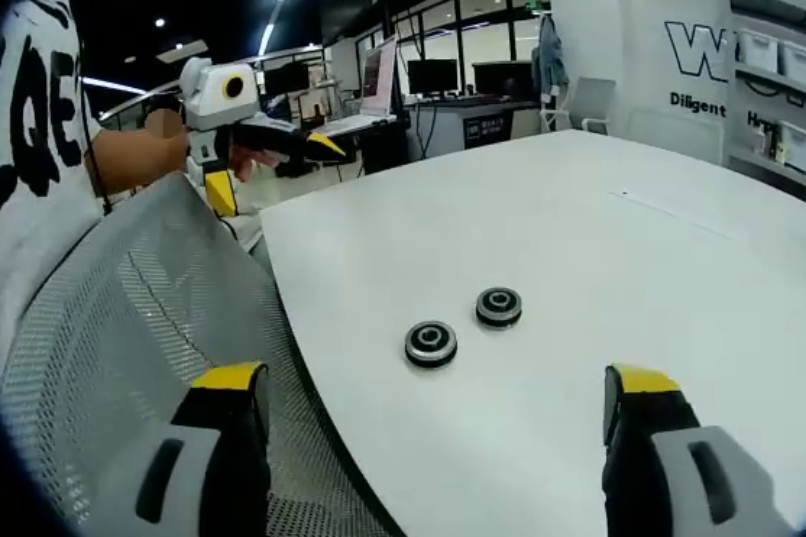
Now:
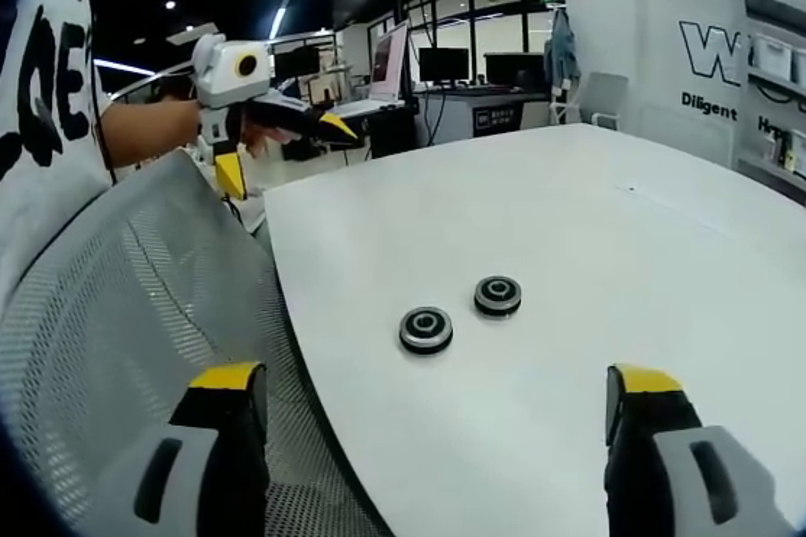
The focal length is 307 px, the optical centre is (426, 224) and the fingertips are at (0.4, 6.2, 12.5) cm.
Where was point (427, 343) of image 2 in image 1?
[432, 357]
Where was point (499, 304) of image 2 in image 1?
[501, 315]
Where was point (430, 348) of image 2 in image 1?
[435, 362]
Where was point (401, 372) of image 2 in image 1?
[407, 386]
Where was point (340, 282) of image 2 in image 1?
[342, 299]
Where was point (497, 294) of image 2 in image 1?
[498, 305]
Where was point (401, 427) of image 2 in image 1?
[411, 439]
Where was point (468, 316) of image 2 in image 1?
[471, 328]
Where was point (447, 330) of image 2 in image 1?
[452, 343]
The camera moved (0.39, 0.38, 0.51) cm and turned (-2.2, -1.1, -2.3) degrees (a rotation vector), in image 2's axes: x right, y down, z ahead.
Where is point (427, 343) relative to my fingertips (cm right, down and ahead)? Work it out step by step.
In image 1: (432, 357)
Lens distortion: small
Without the rotation = (432, 357) rotated by (2.2, 1.1, 2.3) degrees = (433, 344)
Shift in x = 433 − 427 = 6 px, too small to triangulate
Depth by eye ≈ 22.0 cm
Right of the camera ≈ 0.1 cm
Down from the camera ≈ 9.0 cm
From the fingertips = (right, down, depth) − fingertips = (0.1, 9.0, 22.0) − (0.4, 6.2, 12.5) = (-0.3, 2.8, 9.5) cm
If I closed now, would that point be between the fingertips? no
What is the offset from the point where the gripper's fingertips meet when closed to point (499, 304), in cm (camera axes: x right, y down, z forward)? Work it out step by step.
In image 1: (501, 315)
Lens distortion: small
Without the rotation = (501, 315) rotated by (2.2, 1.1, 2.3) degrees = (503, 306)
Shift in x = 503 − 499 = 4 px, too small to triangulate
Depth by eye ≈ 25.1 cm
Right of the camera ≈ 6.3 cm
Down from the camera ≈ 6.8 cm
From the fingertips = (right, down, depth) − fingertips = (6.3, 6.8, 25.1) − (0.4, 6.2, 12.5) = (5.9, 0.6, 12.6) cm
If I closed now, would that point be between the fingertips? no
